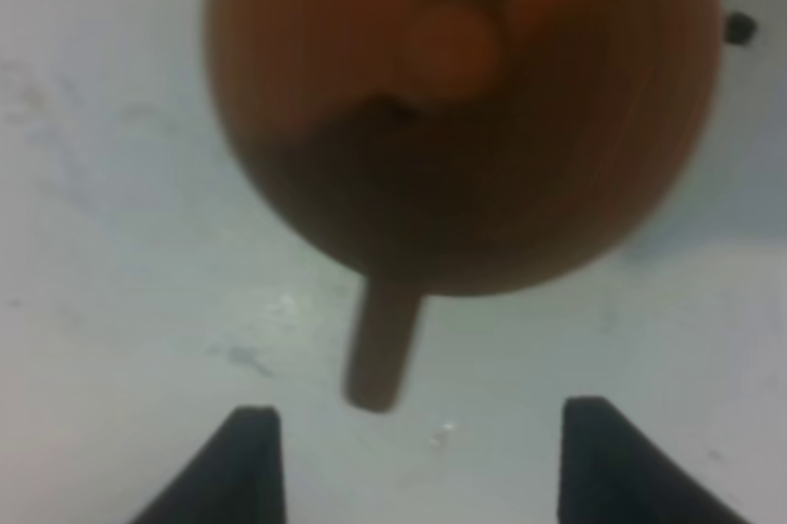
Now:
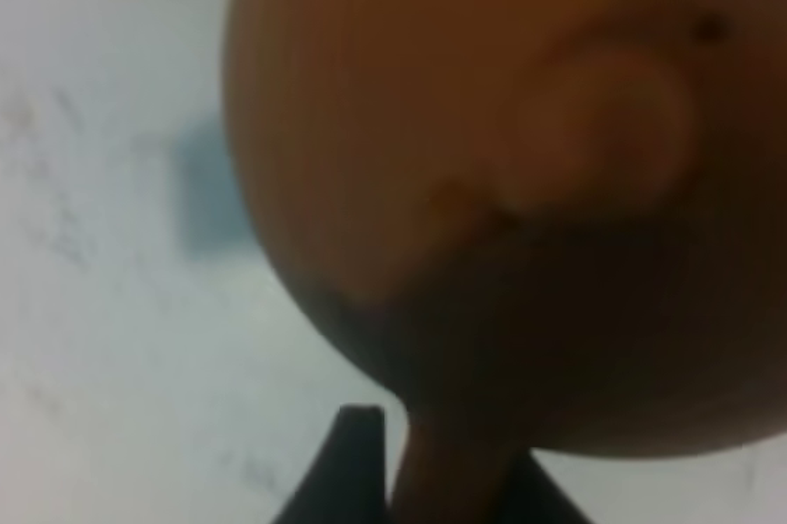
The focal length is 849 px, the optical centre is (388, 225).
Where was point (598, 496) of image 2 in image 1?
[507, 332]
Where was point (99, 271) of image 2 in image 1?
[103, 196]
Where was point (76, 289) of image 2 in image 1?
[85, 212]
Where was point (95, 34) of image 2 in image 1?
[82, 8]
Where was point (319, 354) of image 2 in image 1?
[280, 243]
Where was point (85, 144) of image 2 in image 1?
[82, 95]
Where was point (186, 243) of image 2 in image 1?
[168, 166]
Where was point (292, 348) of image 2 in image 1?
[259, 241]
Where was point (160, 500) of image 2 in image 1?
[167, 378]
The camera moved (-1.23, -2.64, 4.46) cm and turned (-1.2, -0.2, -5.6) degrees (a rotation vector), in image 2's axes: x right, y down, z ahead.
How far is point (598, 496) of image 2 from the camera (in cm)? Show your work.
Match in image 1: (507, 332)
Lens distortion: small
Without the rotation = (507, 332) rotated by (1.2, 0.2, 5.6) degrees = (500, 325)
Parallax in y = 325 − 496 = -171 px
Pixels from centre = 325 − 225 = 100 px
Depth = (focal length × move down − pixels from centre × move ahead) ÷ parallax = (849 × (-2.64) − 100 × 4.46) ÷ (-171) = (-2241.36 − 446) ÷ (-171) = -2687.36 ÷ (-171) = 15.7 cm
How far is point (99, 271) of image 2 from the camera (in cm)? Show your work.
Match in image 1: (103, 196)
Lens distortion: small
Without the rotation = (103, 196) rotated by (1.2, 0.2, 5.6) degrees = (111, 151)
Parallax in y = 151 − 271 = -120 px
Pixels from centre = 151 − 225 = -74 px
Depth = (focal length × move down − pixels from centre × move ahead) ÷ parallax = (849 × (-2.64) − (-74) × 4.46) ÷ (-120) = (-2241.36 − (-330.04)) ÷ (-120) = -1911.32 ÷ (-120) = 15.9 cm
